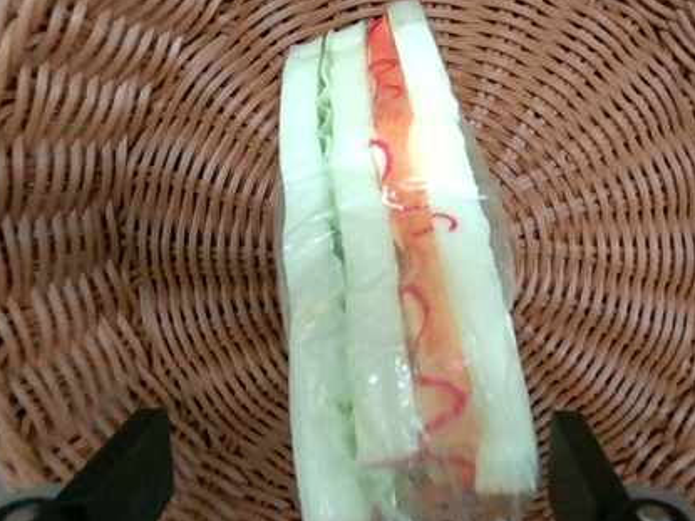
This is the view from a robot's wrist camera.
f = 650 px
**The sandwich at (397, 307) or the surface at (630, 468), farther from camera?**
surface at (630, 468)

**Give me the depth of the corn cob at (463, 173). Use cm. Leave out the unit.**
Not found.

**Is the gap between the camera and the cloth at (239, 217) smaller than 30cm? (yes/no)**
Not found.

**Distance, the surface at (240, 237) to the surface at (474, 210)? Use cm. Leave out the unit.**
11.1

